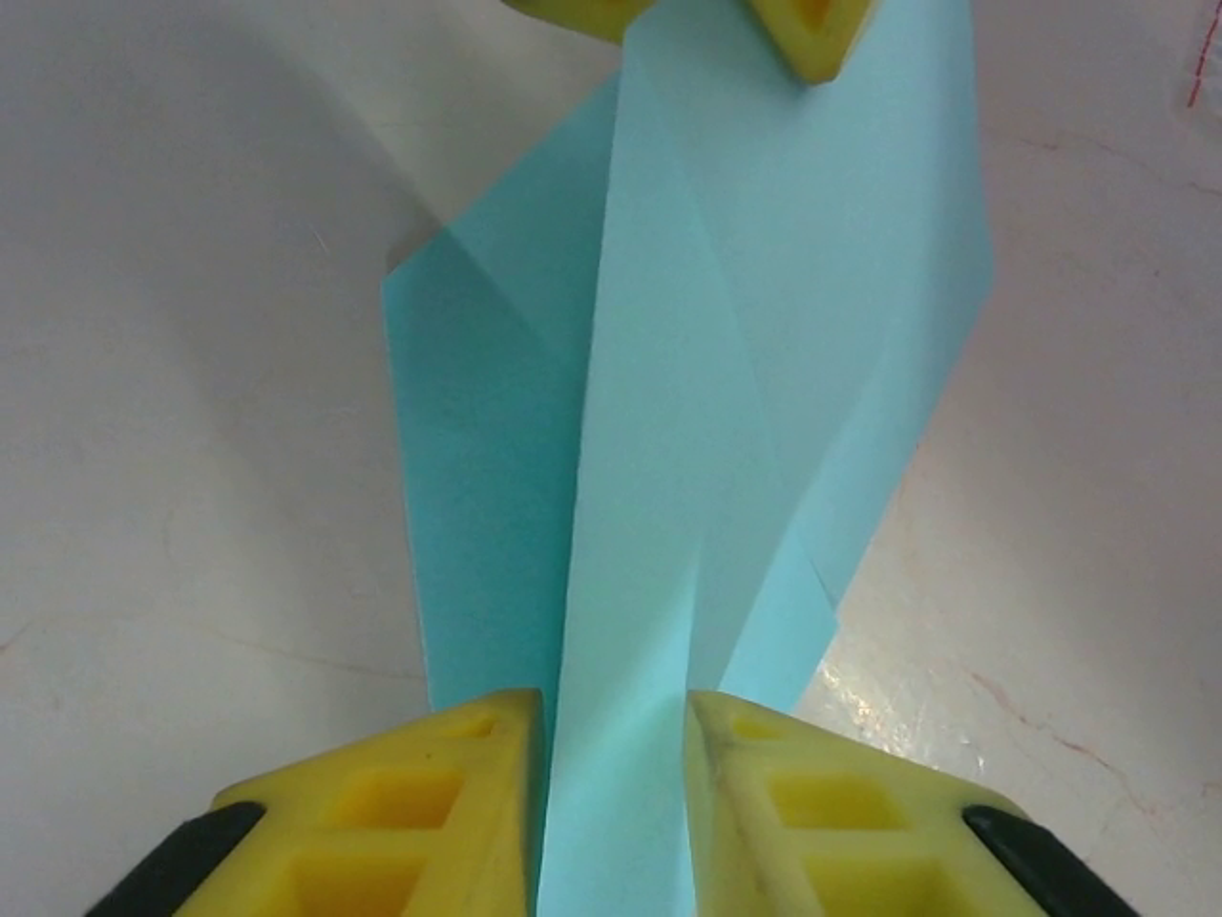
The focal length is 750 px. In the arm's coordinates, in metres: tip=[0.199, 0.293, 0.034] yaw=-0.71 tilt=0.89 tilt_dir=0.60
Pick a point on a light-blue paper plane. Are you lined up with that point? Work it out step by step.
Light-blue paper plane: pixel (575, 333)
Going straight down, the gripper lands at: (585, 731)
Gap right in the image ≈ -0.001 m
Gap up in the image ≈ 0.069 m
Image right, in the arm's axes = (cos(yaw), sin(yaw)) = (cos(-0.71), sin(-0.71)) = (0.758, -0.652)
Image up, in the arm's axes = (-sin(yaw), cos(yaw)) = (0.652, 0.758)
Move = gap right × image right + gap up × image up = -0.001 × (0.758, -0.652) + 0.069 × (0.652, 0.758) = (0.044, 0.053) m
Goal = tip + move = (0.199, 0.293) + (0.044, 0.053) = (0.243, 0.346) m
Distance to move = √(0.044² + 0.053²) = 0.069 m
Lined up (within 0.02 m)? 0.069 ≥ 0.02, so no
